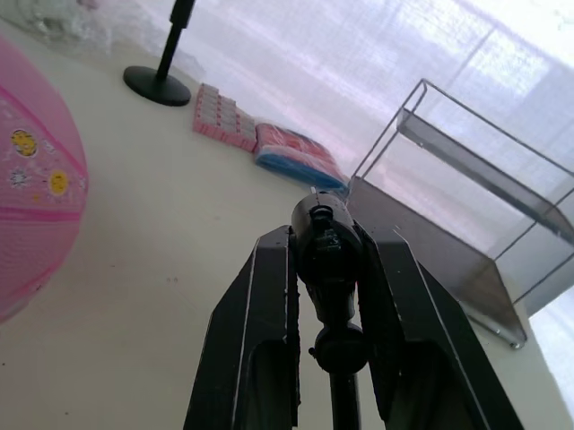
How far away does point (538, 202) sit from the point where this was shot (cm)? 51.1 centimeters
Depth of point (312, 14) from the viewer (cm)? 65.0 centimeters
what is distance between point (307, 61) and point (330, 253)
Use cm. 67.6 centimeters
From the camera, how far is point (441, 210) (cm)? 70.3 centimeters
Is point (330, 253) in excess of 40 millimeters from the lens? Yep
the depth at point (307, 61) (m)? 0.686 meters
